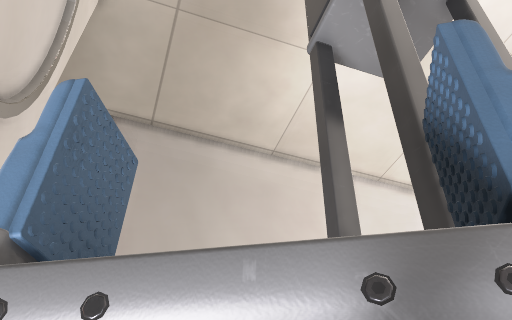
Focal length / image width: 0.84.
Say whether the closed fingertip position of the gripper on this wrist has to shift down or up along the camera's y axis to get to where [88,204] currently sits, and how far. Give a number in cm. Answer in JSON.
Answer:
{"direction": "down", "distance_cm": 2.9}

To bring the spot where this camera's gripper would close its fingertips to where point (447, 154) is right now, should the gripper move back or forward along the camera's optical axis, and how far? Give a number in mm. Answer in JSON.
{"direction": "back", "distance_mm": 21}

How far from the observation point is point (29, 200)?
0.096 meters

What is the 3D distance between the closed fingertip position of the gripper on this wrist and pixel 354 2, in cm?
51.0

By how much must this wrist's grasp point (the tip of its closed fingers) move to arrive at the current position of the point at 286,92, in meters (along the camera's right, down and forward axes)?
(0.089, -0.185, 1.169)

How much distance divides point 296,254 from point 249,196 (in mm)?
1304

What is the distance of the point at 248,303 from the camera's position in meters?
0.063

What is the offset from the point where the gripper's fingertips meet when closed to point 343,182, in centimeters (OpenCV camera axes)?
(9.1, 4.1, 33.2)

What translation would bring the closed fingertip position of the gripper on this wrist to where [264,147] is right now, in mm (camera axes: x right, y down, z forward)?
(27, -26, 1357)

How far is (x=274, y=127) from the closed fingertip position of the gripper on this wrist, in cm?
128.7

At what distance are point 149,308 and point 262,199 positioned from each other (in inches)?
51.79

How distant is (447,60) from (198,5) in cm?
107.1

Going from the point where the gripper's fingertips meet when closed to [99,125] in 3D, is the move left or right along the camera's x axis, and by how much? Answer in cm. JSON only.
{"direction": "left", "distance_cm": 4.8}

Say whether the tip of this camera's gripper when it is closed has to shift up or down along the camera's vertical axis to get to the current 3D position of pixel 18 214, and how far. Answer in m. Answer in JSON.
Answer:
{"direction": "down", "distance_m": 0.029}

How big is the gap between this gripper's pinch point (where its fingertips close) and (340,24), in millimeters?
522

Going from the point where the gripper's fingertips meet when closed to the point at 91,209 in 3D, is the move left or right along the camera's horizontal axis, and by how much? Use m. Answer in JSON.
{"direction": "left", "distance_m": 0.046}

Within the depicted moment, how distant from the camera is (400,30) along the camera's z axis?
422 millimetres

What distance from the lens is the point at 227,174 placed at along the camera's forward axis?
139.3 centimetres

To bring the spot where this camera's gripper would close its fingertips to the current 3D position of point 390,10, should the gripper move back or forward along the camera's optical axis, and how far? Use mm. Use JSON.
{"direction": "forward", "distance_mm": 314}

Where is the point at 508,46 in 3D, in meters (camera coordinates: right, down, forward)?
(0.677, -0.304, 1.162)
